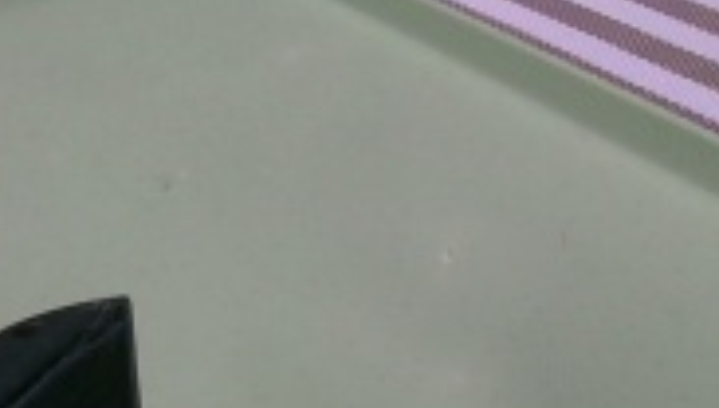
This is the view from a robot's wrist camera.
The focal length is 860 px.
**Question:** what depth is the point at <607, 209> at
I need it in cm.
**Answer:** Depth: 19.4 centimeters.

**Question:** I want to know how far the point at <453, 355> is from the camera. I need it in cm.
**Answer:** Somewhere near 17.2 centimeters.

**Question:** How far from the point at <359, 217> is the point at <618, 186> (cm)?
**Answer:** Close to 6.2 centimeters.

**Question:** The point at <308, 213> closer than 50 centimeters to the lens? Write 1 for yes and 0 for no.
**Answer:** 1

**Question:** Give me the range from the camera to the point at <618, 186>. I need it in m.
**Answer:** It's about 0.199 meters away.

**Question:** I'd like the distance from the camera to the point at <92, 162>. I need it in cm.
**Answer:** Roughly 24.2 centimeters.

